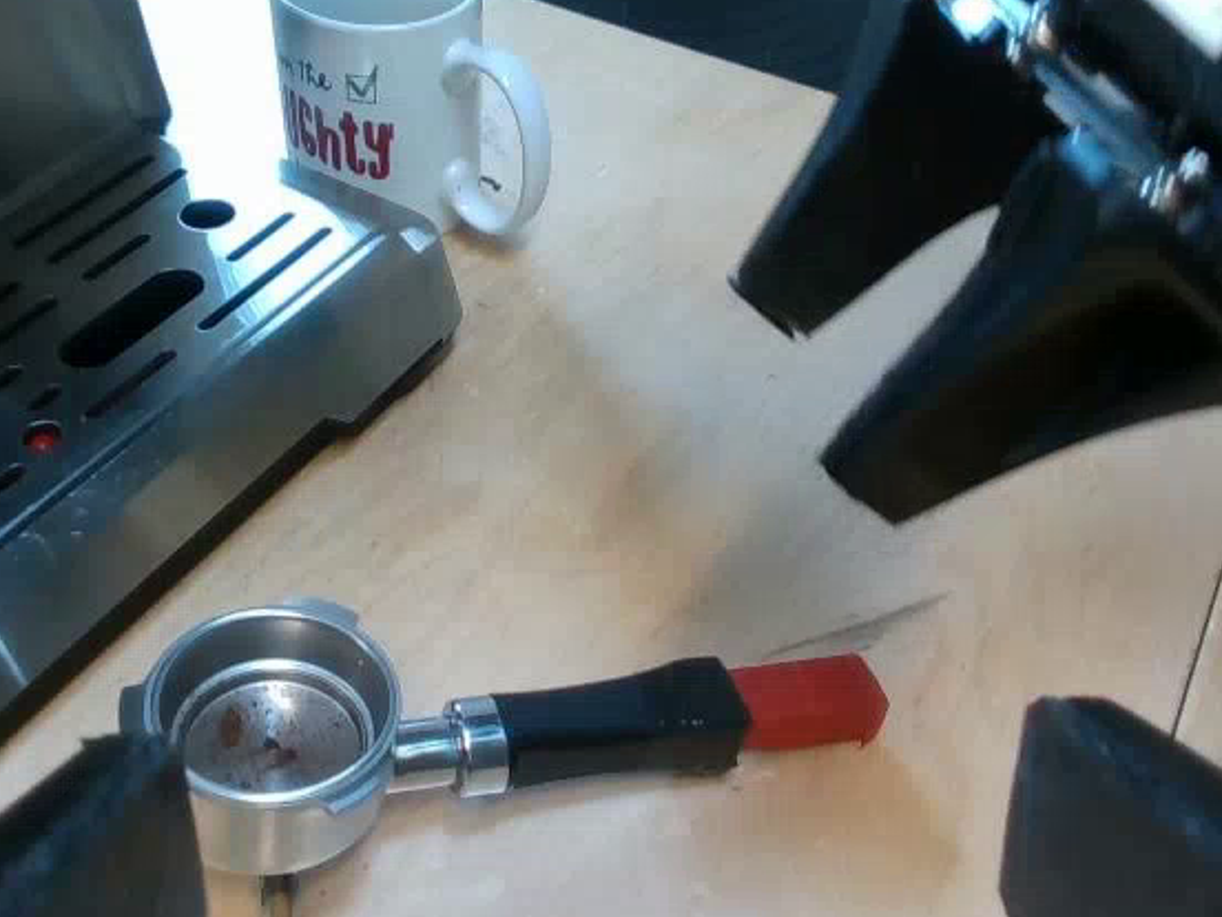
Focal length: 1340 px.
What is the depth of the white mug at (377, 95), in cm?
54.2
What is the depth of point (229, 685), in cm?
33.8
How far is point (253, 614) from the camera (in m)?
0.34
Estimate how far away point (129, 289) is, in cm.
43.4
